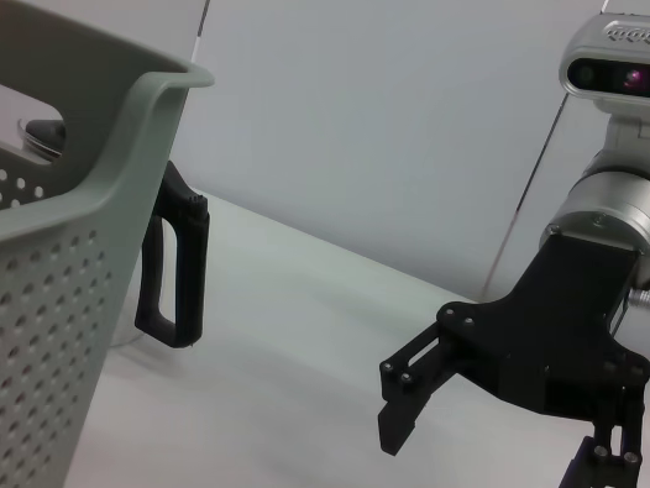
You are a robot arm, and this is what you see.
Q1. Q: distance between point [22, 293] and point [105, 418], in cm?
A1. Approximately 20.0 centimeters

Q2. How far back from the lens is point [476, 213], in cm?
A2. Approximately 78.8 centimeters

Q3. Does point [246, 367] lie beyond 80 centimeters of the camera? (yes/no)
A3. No

